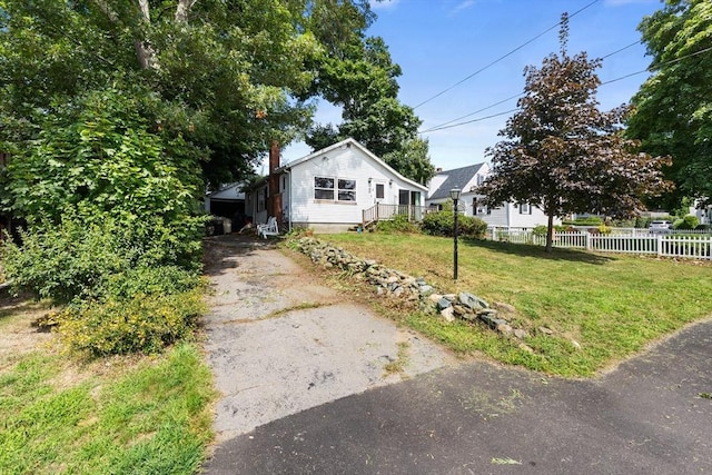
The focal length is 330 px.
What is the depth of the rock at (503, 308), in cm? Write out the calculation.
Endpoints: (492, 303), (516, 310)
Physical size ≈ 38.8 cm
Size in the image = √((516 - 492)² + (310 - 303)²) = 25 px
Distance = focal length · physical size / size in the image = 330 · 38.8 / 25 = 512.2 cm
